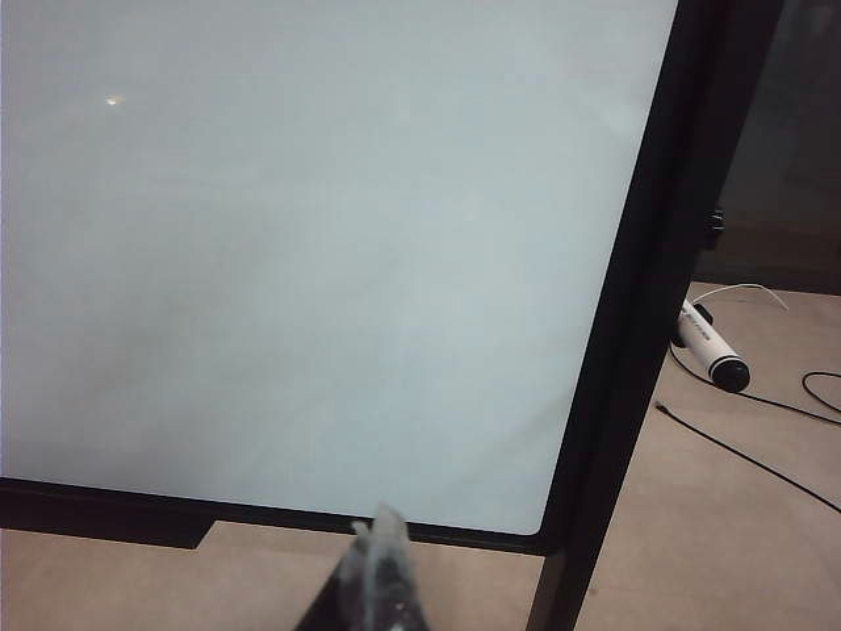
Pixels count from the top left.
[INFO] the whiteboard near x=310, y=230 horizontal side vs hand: left
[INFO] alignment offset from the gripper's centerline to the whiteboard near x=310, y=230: 5.4 centimeters left, 3.9 centimeters down
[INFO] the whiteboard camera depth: 29.9 centimeters
